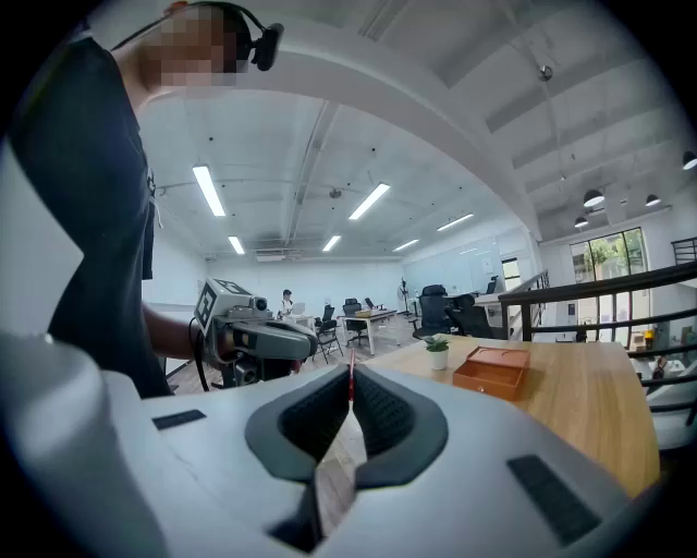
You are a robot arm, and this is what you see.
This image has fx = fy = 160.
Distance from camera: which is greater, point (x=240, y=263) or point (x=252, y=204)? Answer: point (x=240, y=263)
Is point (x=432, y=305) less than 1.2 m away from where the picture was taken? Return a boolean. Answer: False
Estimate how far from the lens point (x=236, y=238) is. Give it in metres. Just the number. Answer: 3.21
